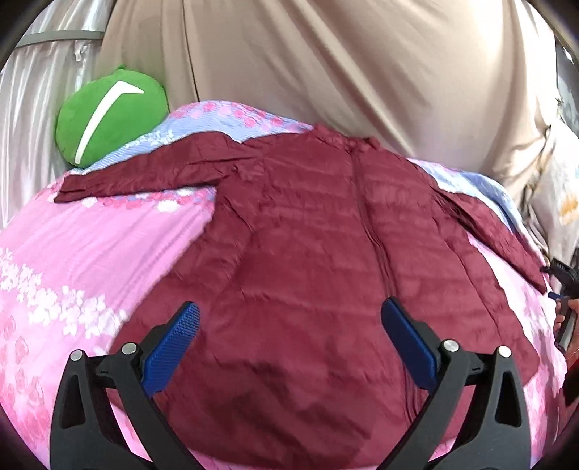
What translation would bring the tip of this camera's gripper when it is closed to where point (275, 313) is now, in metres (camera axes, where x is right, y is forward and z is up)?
(-0.011, 0.061, -0.033)

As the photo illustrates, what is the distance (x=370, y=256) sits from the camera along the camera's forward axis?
281mm

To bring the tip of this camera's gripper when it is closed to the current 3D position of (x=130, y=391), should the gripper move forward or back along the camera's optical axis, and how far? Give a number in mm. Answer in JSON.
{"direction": "back", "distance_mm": 88}

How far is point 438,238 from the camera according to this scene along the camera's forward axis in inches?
13.82

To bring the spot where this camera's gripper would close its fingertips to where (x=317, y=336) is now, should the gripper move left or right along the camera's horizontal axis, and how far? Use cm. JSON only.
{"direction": "right", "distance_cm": 2.6}

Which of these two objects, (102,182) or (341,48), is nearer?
(102,182)

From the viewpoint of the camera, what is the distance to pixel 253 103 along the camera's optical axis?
55.0 cm

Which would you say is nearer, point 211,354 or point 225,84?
point 211,354

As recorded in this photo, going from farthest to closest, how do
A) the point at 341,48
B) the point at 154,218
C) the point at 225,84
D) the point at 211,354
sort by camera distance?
the point at 225,84 > the point at 341,48 > the point at 154,218 > the point at 211,354

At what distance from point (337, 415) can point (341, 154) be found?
1.588 feet

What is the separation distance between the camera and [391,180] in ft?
1.454

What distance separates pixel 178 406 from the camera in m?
0.112

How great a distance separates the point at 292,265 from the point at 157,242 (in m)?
0.184

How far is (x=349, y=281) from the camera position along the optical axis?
24.0cm

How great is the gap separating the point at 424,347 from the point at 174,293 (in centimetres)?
19.9

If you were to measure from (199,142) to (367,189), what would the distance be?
1.190ft

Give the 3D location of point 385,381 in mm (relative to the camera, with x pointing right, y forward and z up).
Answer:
(84, 149, -124)

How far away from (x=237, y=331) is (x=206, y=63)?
2.166 feet

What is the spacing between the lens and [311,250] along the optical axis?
0.875ft

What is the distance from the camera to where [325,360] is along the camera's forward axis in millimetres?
159

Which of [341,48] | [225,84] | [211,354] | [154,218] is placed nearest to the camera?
[211,354]

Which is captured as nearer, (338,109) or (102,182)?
(102,182)

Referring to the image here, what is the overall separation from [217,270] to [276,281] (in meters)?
0.062

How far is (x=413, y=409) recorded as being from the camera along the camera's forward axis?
0.417 feet

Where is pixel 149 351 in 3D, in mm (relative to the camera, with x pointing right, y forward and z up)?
(-53, 65, -44)

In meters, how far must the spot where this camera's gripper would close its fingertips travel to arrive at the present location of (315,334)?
0.073

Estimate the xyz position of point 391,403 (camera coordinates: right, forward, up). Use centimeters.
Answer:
(8.6, 13.2, -13.9)
